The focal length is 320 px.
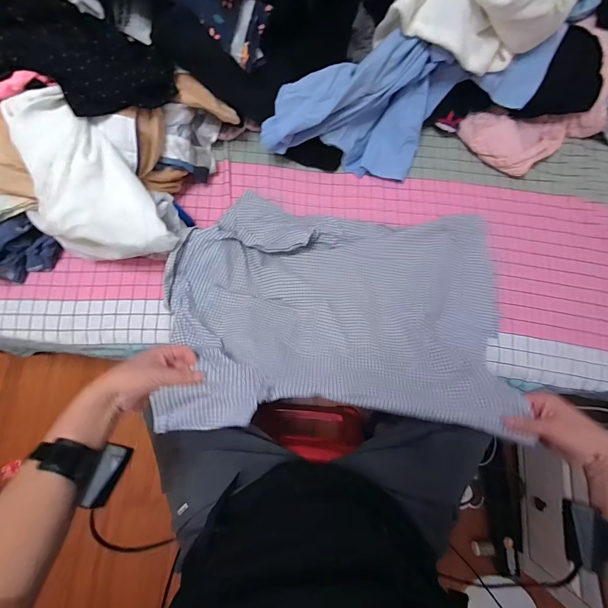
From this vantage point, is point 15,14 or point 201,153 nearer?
point 15,14

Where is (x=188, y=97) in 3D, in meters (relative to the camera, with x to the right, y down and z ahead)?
(-0.232, -0.415, 0.641)

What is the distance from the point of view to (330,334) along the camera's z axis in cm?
61.1

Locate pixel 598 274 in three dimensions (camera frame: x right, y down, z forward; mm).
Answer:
(663, -67, 719)

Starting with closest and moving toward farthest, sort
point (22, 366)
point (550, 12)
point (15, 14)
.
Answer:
point (15, 14) < point (550, 12) < point (22, 366)

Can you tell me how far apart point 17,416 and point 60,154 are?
113.7 cm

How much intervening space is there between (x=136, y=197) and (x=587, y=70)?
0.980 m

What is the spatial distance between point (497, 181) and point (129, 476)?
144.7 cm

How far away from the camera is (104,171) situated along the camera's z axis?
21.36 inches

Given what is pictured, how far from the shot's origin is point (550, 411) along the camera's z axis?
1.512 ft

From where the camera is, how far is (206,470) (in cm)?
54.3

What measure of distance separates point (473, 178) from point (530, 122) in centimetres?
22.0

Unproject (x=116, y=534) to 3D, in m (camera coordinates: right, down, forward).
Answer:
(-0.625, 0.768, 1.064)

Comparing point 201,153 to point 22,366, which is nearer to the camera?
point 201,153

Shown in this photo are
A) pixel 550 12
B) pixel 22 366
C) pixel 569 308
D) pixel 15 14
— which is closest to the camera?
pixel 15 14

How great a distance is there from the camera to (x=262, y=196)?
2.479 ft

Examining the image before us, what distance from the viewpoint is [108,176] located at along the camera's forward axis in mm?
545

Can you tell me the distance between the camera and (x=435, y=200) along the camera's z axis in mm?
763

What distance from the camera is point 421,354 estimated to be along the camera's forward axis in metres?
0.593

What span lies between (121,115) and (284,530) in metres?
0.718

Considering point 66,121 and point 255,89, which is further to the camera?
point 255,89

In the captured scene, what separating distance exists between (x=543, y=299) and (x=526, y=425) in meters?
0.359

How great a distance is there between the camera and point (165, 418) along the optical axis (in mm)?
458
